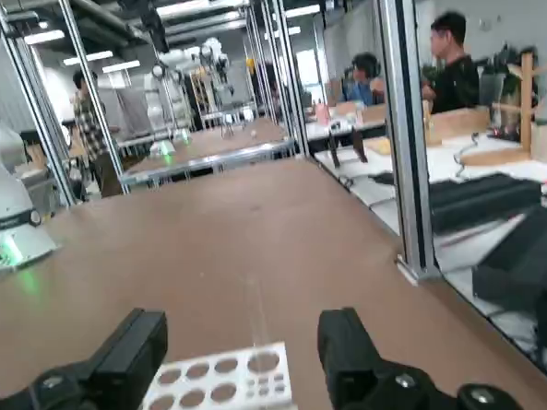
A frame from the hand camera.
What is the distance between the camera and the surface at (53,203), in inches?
The depth is 175.6 inches.
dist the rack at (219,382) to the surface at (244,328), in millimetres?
About 228 millimetres, straight-line.
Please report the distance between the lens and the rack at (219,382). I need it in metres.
Around 0.322 metres.
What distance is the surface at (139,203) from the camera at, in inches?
59.3 inches or so.
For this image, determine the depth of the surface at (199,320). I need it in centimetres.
The depth is 59.5 centimetres.
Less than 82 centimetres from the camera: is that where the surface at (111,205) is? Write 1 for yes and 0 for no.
0
